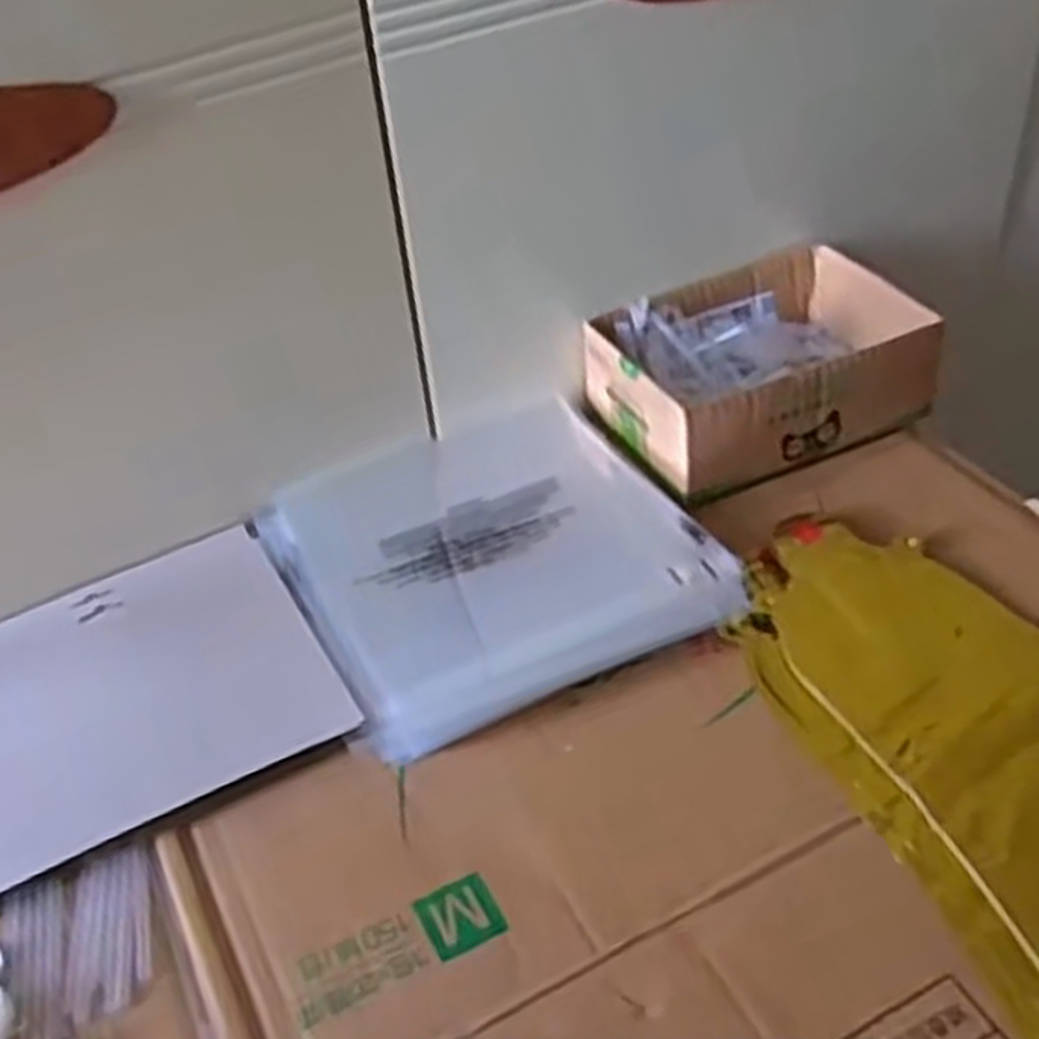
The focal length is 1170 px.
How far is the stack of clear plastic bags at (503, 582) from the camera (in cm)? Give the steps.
Edges: (365, 731), (741, 566)
Actual size: about 23.4 cm
Size in pixels = sqrt((741 - 365)^2 + (731 - 566)^2) = 411 px
Distance from the camera = focal length * actual size / size in pixels = 1170 * 23.4 / 411 = 66.6 cm
